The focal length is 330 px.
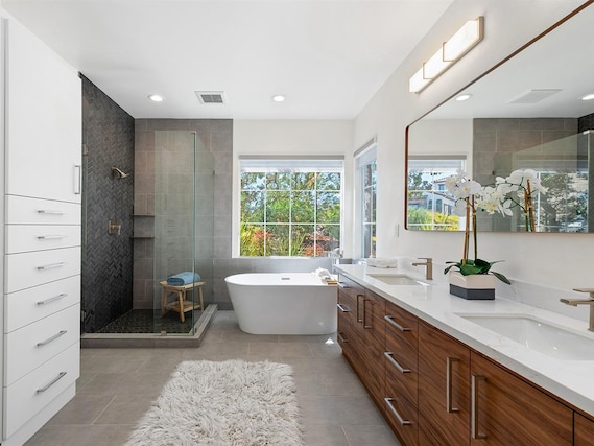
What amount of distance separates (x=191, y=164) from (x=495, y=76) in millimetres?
2590

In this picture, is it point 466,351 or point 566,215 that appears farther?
point 566,215

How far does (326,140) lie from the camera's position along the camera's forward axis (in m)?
4.37

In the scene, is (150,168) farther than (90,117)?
Yes

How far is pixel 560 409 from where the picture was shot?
70cm

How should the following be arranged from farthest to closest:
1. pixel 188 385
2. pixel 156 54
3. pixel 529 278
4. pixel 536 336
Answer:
1. pixel 156 54
2. pixel 188 385
3. pixel 529 278
4. pixel 536 336

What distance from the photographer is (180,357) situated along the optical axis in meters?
2.83

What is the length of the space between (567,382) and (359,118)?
3.79 meters

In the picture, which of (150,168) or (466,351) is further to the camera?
(150,168)

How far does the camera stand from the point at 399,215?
2858 millimetres

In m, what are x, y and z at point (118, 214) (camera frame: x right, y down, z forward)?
(-2.11, -0.10, 3.95)

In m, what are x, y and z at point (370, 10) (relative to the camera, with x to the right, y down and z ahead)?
(0.48, -1.37, 2.14)

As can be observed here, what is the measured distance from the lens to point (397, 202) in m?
2.88

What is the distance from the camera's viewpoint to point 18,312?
1.62 meters

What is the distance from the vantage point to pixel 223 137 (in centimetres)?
438

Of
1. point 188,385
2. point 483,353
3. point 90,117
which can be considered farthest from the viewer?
point 90,117

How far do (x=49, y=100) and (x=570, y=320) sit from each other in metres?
2.68

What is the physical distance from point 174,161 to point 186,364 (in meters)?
1.82

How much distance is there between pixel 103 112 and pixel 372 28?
2.90m

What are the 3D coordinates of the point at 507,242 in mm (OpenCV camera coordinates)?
(1049, 99, 1626)

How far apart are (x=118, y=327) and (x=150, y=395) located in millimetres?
1578

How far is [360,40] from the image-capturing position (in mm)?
2462

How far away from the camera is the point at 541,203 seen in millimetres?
1388
